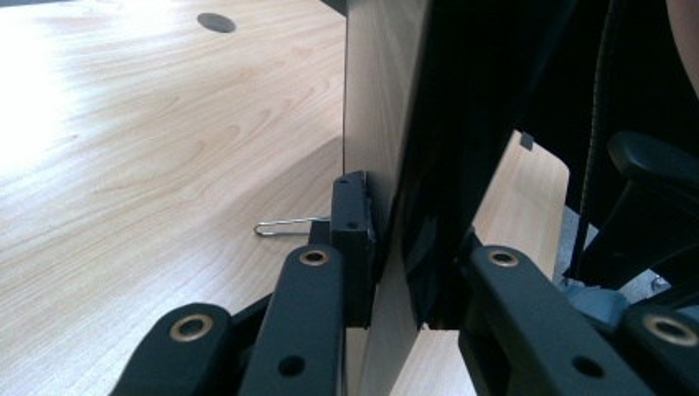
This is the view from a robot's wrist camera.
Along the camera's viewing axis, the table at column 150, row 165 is 28.9 cm out.
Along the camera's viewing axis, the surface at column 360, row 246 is 8.4 cm out.
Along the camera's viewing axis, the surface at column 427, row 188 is 6.3 cm out.
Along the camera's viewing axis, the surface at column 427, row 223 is 6.8 cm out.
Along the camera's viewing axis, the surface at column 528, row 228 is 41.8 cm out.
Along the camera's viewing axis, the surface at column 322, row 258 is 7.9 cm out.
